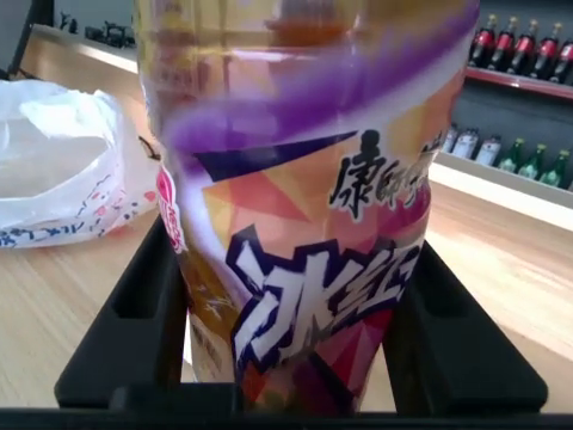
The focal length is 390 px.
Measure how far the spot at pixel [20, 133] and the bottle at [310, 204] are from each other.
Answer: approx. 541 millimeters
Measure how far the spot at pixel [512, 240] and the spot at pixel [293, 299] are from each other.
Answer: approx. 454 millimeters
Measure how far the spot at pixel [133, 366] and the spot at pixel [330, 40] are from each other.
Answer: approx. 61 millimeters
